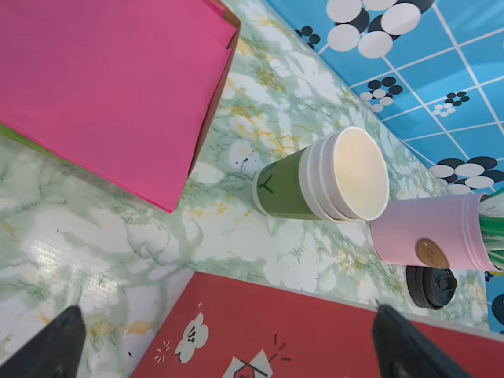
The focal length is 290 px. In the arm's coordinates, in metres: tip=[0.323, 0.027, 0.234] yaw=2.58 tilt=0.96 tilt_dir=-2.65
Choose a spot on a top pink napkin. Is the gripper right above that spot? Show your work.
Top pink napkin: pixel (90, 53)
Spot straight below the gripper: (82, 281)
Offset right in the image ≈ -0.029 m (as if seen from straight overhead; perspective puts the point's pixel right of the landing spot)
Offset up in the image ≈ 0.179 m
Image right, in the arm's axes = (cos(yaw), sin(yaw)) = (cos(2.58), sin(2.58)) = (-0.846, 0.533)
Image up, in the arm's axes = (-sin(yaw), cos(yaw)) = (-0.533, -0.846)
Move = offset right * image right + offset up * image up = -0.029 * (-0.846, 0.533) + 0.179 * (-0.533, -0.846) = (-0.071, -0.167) m
Goal = tip + move = (0.323, 0.027) + (-0.071, -0.167) = (0.252, -0.140) m
Length of the move = sqrt((-0.071)^2 + (-0.167)^2) = 0.181 m
Lined up (within 0.02 m)? 0.181 >= 0.02, so no
